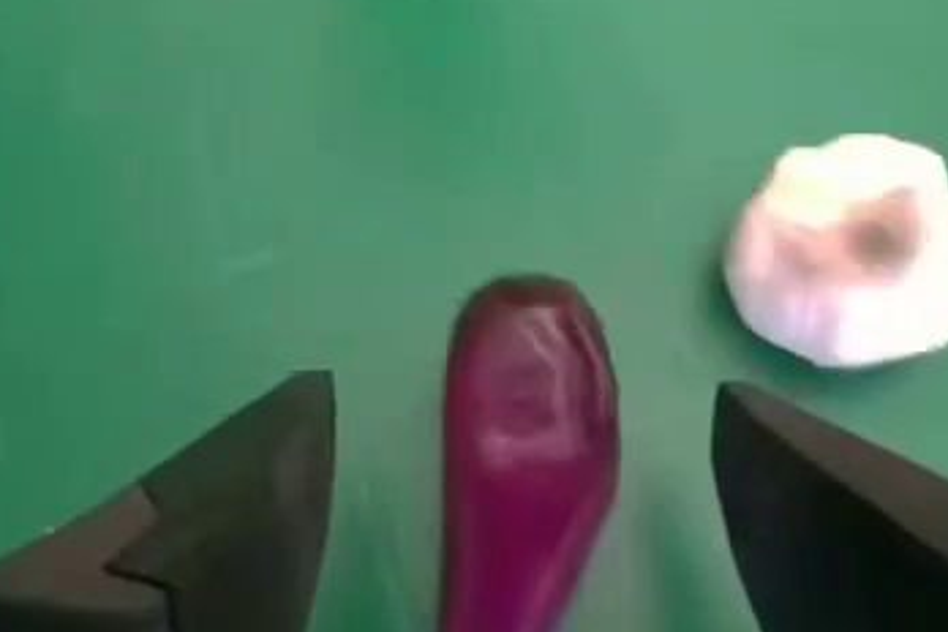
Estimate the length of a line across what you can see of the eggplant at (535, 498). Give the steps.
Real size ~ 2.2 cm
Opposite edges: (442, 496), (611, 501)
Size in pixels = sqrt((611 - 442)**2 + (501 - 496)**2) = 169 px
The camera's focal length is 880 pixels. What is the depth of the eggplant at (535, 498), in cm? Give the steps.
Distance from the camera = focal length * real size / size in pixels = 880 * 2.2 / 169 = 11.5 cm
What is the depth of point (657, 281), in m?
0.144
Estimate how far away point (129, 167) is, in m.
0.159
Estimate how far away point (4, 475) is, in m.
0.136
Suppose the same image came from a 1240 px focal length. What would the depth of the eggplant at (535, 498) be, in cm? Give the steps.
Distance from the camera = focal length * real size / size in pixels = 1240 * 2.2 / 169 = 16.1 cm
